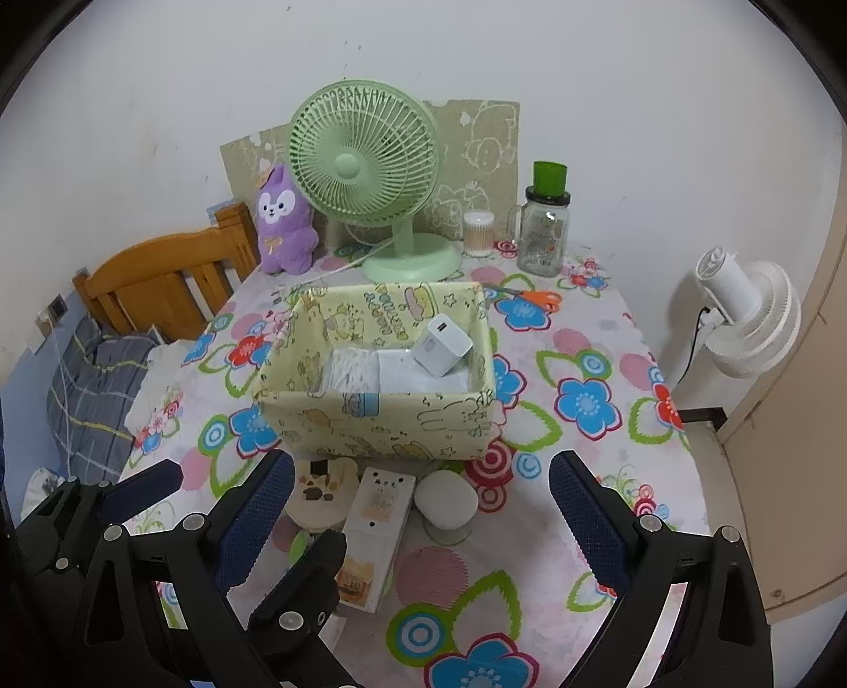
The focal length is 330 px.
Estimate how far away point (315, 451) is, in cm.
29.9
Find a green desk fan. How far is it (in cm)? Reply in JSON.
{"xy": [363, 144], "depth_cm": 31.3}
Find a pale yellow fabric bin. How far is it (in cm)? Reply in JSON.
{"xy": [424, 426], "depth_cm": 24.6}
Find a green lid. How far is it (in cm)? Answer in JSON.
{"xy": [548, 175], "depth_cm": 38.9}
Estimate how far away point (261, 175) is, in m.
0.53
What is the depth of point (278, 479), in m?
0.10
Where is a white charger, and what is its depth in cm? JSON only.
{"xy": [439, 347], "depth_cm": 32.0}
